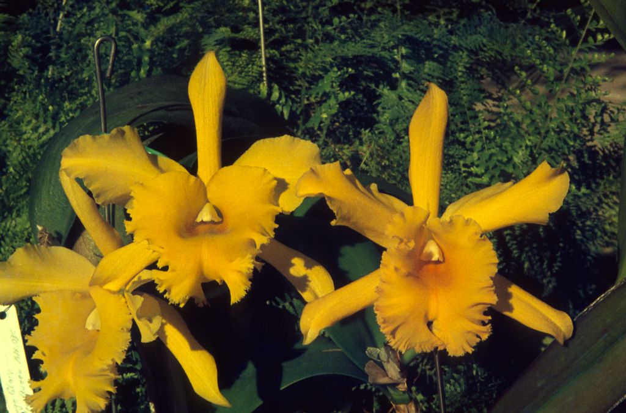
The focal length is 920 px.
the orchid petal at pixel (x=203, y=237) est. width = 65 mm
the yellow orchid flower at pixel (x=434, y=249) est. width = 143 mm
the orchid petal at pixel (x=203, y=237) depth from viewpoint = 442 mm
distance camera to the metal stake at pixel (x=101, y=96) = 478 mm
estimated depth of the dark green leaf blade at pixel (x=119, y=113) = 518 mm
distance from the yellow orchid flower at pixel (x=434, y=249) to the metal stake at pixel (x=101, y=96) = 189 mm
